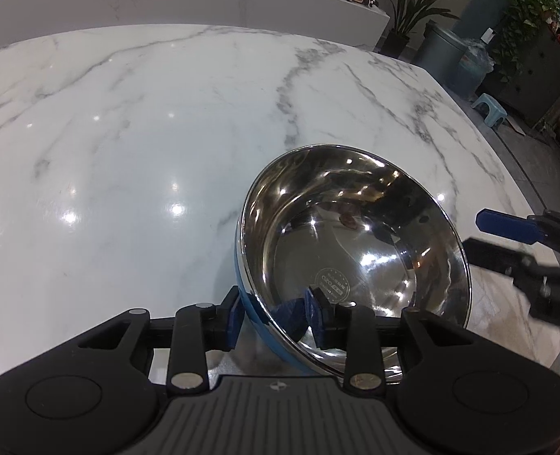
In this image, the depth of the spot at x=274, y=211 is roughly 16 centimeters.
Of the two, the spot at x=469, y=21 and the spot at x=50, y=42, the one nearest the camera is the spot at x=50, y=42.
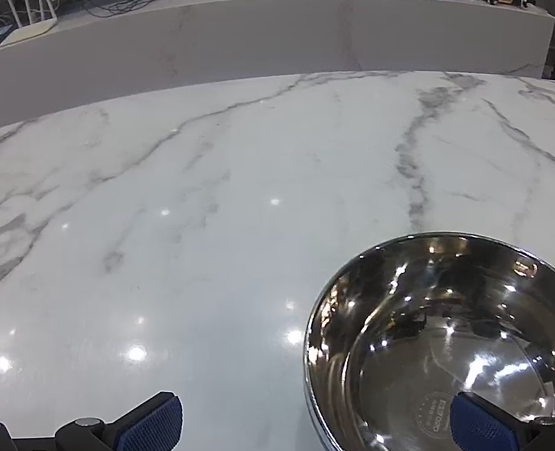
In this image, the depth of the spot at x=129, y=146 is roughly 41 centimeters.
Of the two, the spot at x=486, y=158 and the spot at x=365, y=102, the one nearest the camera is the spot at x=486, y=158.
